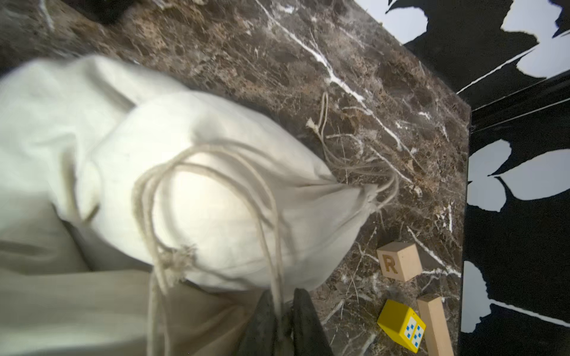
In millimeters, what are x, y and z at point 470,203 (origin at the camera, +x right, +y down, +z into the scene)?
(371, 38, 391)

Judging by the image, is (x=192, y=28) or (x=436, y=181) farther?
(x=436, y=181)

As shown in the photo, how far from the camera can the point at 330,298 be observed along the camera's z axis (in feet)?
0.673

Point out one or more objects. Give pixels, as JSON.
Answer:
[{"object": "drawstring", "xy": [216, 168]}]

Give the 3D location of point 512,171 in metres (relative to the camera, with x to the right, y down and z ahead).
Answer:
(0.410, -0.021, 0.354)

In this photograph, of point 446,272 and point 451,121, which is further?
point 451,121

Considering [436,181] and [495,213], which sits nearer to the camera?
[436,181]

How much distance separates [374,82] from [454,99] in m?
0.202

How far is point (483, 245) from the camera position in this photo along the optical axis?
346 mm

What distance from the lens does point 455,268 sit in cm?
28.7

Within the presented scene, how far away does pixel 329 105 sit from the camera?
25.1 cm

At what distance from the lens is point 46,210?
11.0cm

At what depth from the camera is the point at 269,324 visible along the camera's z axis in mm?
70

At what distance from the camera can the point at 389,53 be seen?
31.9 centimetres

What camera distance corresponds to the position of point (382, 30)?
323 millimetres

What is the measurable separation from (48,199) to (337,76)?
0.293 m

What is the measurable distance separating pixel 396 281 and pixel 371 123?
0.191 meters

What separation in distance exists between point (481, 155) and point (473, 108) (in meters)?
0.097
